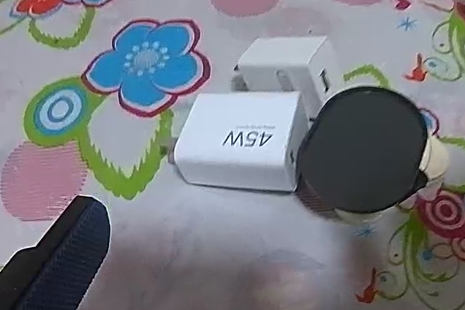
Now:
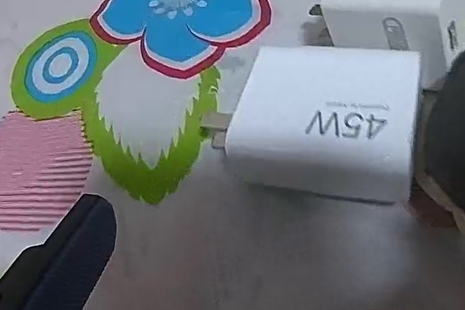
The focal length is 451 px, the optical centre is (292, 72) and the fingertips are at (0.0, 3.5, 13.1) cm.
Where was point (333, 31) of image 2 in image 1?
[247, 81]
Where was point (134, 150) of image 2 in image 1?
[115, 166]
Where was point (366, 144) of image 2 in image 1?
[259, 150]
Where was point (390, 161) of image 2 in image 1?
[274, 161]
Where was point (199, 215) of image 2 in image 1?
[158, 203]
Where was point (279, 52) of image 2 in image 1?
[208, 96]
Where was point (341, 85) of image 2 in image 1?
[246, 114]
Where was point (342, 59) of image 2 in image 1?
[247, 98]
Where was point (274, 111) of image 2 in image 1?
[203, 133]
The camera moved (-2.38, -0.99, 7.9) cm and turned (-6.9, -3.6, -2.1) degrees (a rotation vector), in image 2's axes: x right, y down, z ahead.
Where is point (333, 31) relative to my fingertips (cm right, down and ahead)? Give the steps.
In image 1: (247, 81)
Lens distortion: small
Corrected for the turn = (247, 81) rotated by (6.9, 3.6, 2.1) degrees = (276, 25)
Parallax in x = 276 - 333 = -57 px
Pixels from centre = 276 - 292 = -16 px
Depth = (focal length * move right - pixels from centre * move ahead) / parallax = (451 * (-2.38) - (-16) * 7.9) / (-57) = (-1073.38 - (-126.4)) / (-57) = -946.98 / (-57) = 16.6 cm
Right of the camera = (x - centre x) * depth / focal length = (333 - 292) * 16.6 / 451 = 1.5 cm
Down from the camera = (y - centre y) * depth / focal length = (31 - 72) * 16.6 / 451 = -1.5 cm
From the fingertips = (right, down, depth) - fingertips = (1.5, -1.5, 16.6) - (0.0, 3.5, 13.1) = (1.5, -5.0, 3.5) cm
Would the fingertips close on that exact spot? no
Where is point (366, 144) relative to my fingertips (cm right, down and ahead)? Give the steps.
In image 1: (259, 150)
Lens distortion: small
Corrected for the turn = (259, 150) rotated by (6.9, 3.6, 2.1) degrees = (286, 94)
Parallax in x = 286 - 366 = -80 px
Pixels from centre = 286 - 292 = -6 px
Depth = (focal length * move right - pixels from centre * move ahead) / parallax = (451 * (-2.38) - (-6) * 7.9) / (-80) = (-1073.38 - (-47.4)) / (-80) = -1025.98 / (-80) = 12.8 cm
Right of the camera = (x - centre x) * depth / focal length = (366 - 292) * 12.8 / 451 = 2.1 cm
Down from the camera = (y - centre y) * depth / focal length = (144 - 72) * 12.8 / 451 = 2.0 cm
From the fingertips = (right, down, depth) - fingertips = (2.1, 2.0, 12.8) - (0.0, 3.5, 13.1) = (2.1, -1.5, -0.3) cm
Would the fingertips close on that exact spot? maybe
